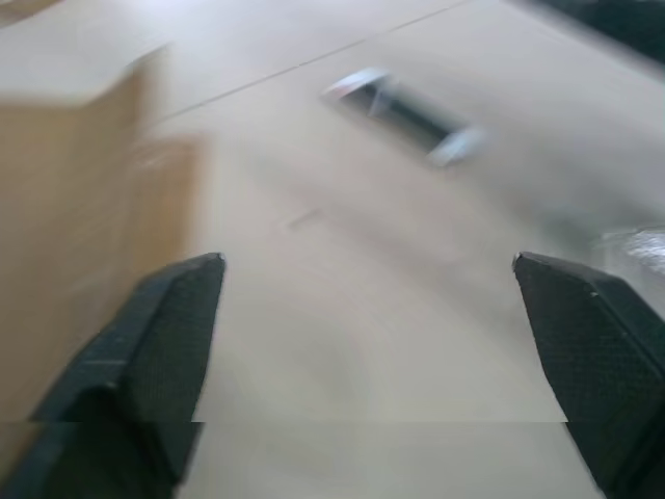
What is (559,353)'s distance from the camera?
8.2 centimetres

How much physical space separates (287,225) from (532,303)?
0.518 ft

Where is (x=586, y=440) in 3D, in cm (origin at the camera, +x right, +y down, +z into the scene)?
(4.5, 3.4, 7.2)

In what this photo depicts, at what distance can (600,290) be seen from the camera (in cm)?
7.0

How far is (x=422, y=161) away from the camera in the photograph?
0.31m

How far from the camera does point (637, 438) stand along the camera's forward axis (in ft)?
0.20

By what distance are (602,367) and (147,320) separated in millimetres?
75

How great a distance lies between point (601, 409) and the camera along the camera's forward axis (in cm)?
6.8

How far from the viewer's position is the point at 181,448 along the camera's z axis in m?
0.07

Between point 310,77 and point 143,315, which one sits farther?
point 310,77

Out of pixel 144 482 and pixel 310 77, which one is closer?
pixel 144 482

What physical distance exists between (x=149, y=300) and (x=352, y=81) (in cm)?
32.6

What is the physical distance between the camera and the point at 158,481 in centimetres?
6.7

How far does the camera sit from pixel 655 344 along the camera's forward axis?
0.198 feet

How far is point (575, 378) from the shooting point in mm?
76

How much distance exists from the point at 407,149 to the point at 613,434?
0.27 meters

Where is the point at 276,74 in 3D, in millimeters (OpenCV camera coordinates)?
(-45, -145, 334)

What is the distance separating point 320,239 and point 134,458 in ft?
0.58

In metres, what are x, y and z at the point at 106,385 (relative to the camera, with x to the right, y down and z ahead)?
(-0.031, 0.018, 0.055)
